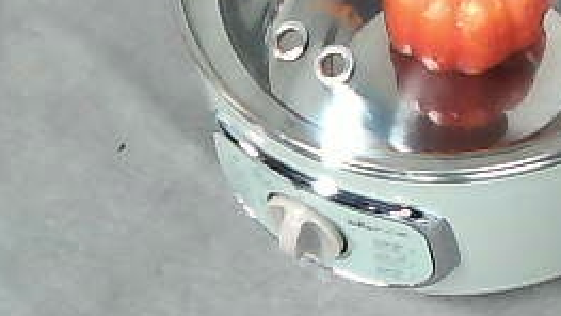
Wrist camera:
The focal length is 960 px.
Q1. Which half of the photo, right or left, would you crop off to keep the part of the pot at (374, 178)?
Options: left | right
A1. left

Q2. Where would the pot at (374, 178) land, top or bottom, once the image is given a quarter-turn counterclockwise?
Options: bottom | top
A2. top

